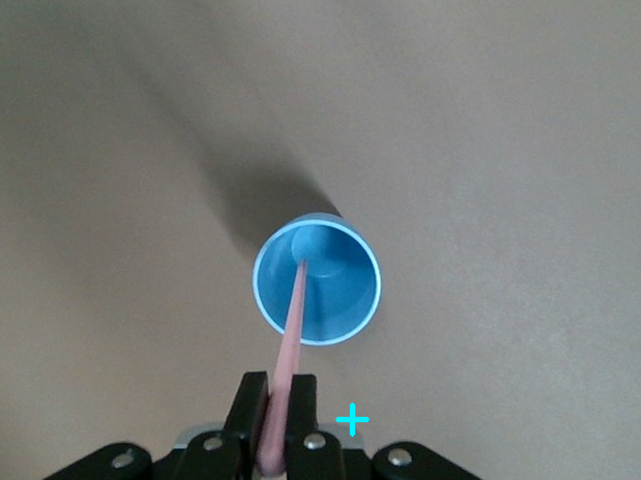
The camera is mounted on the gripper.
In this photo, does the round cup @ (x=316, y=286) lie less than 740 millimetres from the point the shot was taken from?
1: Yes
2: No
1
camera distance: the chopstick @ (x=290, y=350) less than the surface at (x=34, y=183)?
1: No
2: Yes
2
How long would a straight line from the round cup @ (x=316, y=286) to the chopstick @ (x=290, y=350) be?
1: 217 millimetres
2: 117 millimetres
1
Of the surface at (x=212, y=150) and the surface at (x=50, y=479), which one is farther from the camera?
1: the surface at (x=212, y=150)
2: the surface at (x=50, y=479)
1
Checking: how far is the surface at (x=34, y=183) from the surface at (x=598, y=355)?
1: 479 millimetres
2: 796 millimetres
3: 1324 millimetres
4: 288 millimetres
1
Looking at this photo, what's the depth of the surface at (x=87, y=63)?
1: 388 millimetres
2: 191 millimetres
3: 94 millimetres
1
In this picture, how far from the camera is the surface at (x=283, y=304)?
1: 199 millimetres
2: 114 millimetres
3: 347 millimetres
3
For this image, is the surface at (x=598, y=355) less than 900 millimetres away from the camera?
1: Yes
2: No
1
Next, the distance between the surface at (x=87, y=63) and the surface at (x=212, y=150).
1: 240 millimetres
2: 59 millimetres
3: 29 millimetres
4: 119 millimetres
4
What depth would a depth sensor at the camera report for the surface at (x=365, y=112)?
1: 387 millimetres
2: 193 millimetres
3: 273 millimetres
1
